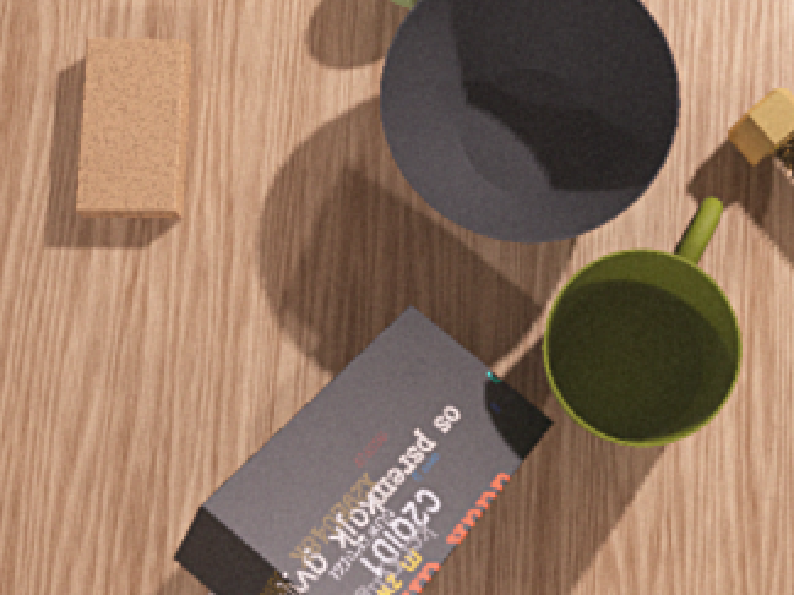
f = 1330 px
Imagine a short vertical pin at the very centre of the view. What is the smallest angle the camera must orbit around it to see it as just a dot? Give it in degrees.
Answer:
9
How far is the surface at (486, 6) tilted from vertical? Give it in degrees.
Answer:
30
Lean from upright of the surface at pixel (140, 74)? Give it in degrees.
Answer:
90
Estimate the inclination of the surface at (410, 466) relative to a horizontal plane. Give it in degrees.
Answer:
39
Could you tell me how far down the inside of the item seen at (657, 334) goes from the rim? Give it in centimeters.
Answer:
7
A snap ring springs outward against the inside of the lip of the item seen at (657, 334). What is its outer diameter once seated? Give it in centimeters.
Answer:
8
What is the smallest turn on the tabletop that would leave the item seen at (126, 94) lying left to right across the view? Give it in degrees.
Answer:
89
